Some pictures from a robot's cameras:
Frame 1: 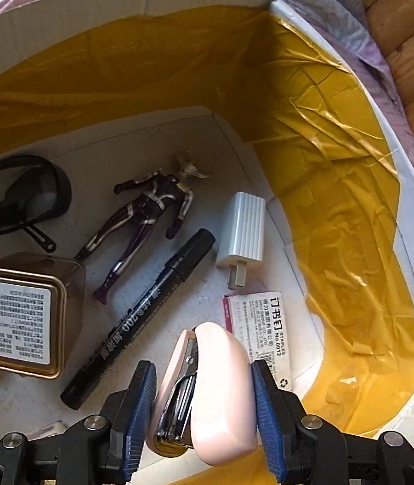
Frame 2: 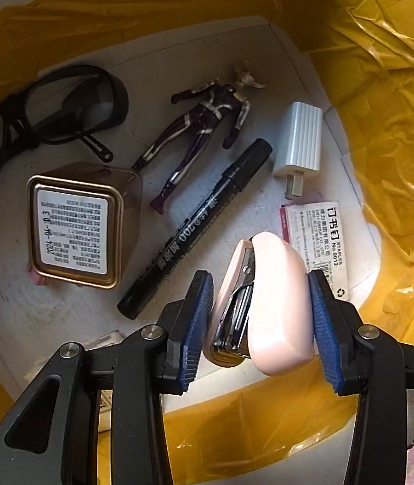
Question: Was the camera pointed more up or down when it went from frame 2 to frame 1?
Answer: Up.

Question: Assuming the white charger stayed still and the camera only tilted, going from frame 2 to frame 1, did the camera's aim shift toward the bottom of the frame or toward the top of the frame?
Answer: Toward the top of the frame.

